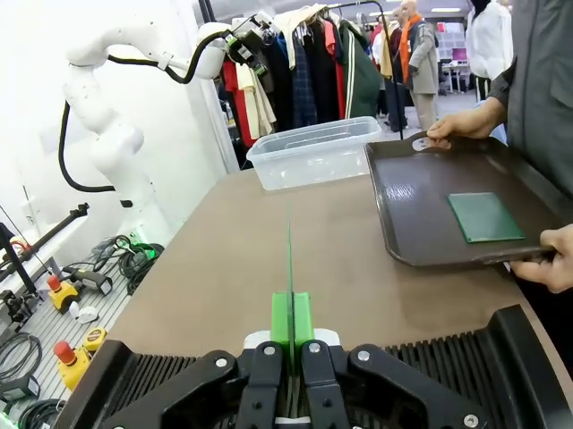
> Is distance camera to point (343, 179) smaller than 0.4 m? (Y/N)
N
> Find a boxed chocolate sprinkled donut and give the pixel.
not in view
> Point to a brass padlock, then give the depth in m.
no brass padlock in this image
